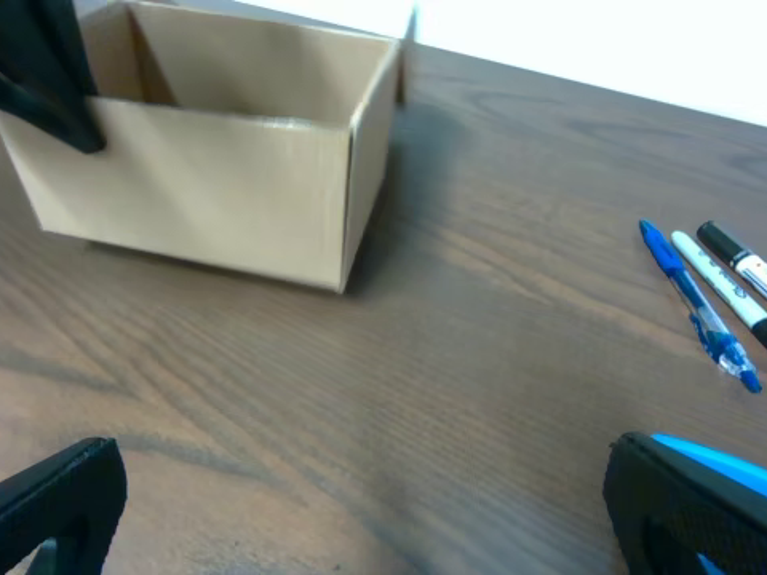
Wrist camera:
How far away does the box located at (222,192) sit from the point where this was shot? A rough figure will do. About 0.26 m.
What horizontal-and-vertical displacement aligns the gripper with the box located at (222,192)? A rough figure will do. That's 0.07 m to the left and 0.00 m up.
Which way must you shift to be aligned with the blue pen located at (723,348): left or right? The answer is right.
Along the line the hand is pointing, how far ahead of the fingertips does the blue pen located at (723,348) lie? A rough figure will do. About 0.18 m, forward only.
